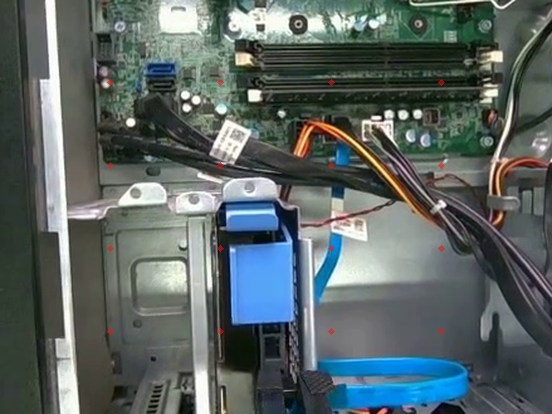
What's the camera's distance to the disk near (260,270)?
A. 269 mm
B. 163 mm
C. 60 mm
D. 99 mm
B.

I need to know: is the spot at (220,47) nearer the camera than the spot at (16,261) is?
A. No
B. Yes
A.

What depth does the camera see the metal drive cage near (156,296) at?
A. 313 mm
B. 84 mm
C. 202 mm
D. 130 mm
A.

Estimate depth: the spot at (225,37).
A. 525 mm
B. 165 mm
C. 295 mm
C.

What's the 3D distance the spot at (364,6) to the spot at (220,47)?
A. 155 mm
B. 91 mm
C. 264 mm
B.

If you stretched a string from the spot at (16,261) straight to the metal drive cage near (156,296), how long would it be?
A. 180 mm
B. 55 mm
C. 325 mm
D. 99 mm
A.

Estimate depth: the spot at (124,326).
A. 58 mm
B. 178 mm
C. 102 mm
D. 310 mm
D.

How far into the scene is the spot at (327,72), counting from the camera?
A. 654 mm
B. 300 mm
B.

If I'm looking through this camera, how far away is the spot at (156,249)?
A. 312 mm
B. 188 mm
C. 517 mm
A.

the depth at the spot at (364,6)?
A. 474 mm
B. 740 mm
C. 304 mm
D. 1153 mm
C.

